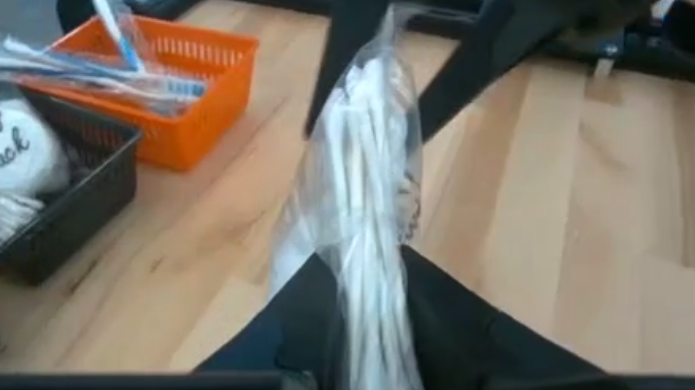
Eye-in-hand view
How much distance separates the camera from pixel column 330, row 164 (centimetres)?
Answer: 10.2
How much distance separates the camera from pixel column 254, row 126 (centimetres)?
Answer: 40.3
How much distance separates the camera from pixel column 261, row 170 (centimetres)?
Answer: 36.6
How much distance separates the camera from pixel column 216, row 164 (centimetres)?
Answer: 37.0
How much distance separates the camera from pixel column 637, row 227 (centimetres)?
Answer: 33.1
